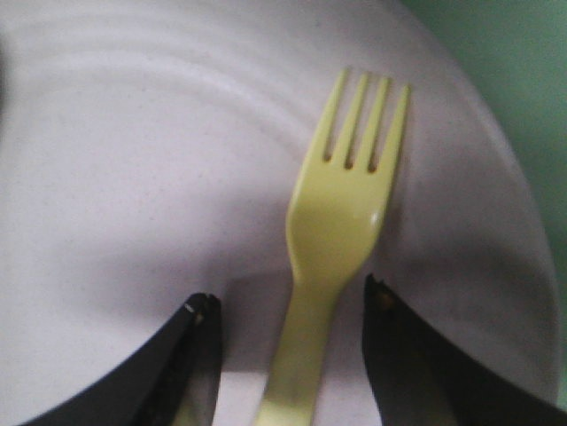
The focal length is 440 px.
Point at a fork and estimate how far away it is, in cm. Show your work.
Pixel: (341, 193)
Endpoints: (287, 241), (360, 264)
Size in pixels = √((360 - 287)² + (264 - 241)²) = 77 px
Physical size ≈ 2.1 cm
Depth = focal length × physical size / size in pixels = 440 × 2.1 / 77 = 12.0 cm
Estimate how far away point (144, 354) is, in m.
0.083
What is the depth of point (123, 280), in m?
0.131
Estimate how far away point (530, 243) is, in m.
0.098
